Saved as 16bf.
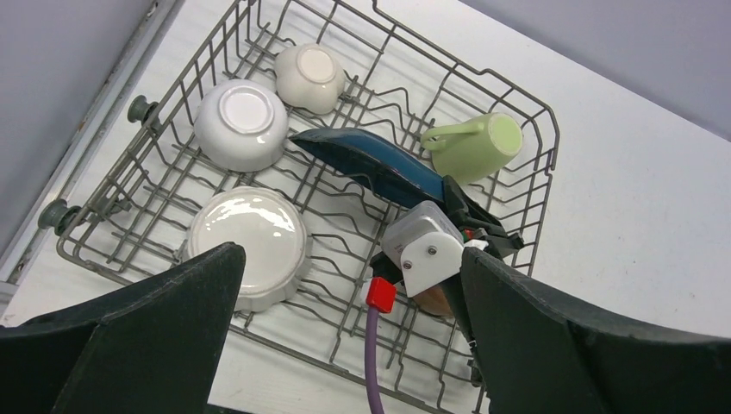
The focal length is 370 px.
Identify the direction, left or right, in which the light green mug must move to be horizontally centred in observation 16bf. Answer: Left
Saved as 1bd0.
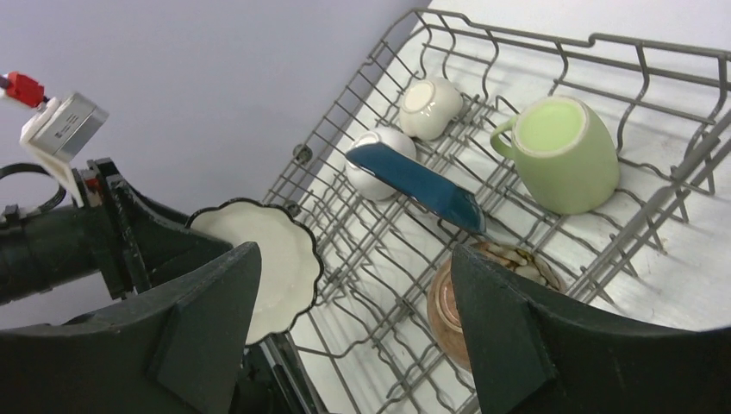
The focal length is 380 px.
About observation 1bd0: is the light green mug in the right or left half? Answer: Right
